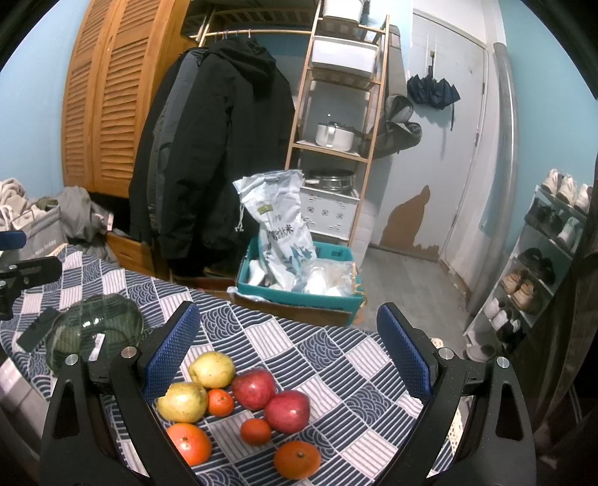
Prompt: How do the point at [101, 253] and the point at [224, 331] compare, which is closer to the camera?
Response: The point at [224, 331], it seems.

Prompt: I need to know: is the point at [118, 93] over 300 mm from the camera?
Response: yes

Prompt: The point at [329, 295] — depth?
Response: That's 605 mm.

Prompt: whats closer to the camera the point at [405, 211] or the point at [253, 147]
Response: The point at [253, 147] is closer.

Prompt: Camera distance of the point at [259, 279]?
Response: Its depth is about 673 mm.

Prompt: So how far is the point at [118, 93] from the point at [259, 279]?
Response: I'd say 921 mm.

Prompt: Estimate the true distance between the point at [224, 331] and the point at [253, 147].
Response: Estimated: 536 mm.

